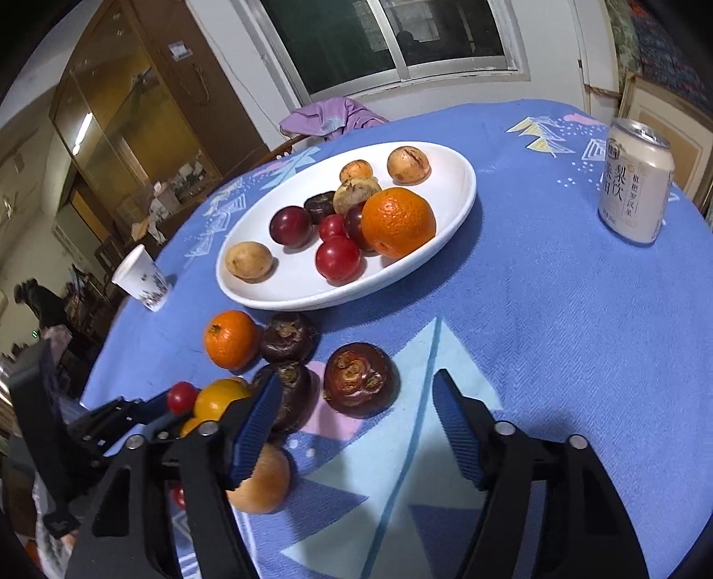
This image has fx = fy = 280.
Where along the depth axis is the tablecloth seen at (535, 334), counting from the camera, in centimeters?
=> 13.4
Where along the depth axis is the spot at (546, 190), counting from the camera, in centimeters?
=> 20.1
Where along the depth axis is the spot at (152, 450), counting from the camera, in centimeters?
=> 6.2
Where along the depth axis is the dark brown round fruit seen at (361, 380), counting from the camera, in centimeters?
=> 13.7
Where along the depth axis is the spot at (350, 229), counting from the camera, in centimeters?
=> 19.5
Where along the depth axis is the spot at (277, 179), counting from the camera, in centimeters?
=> 43.4
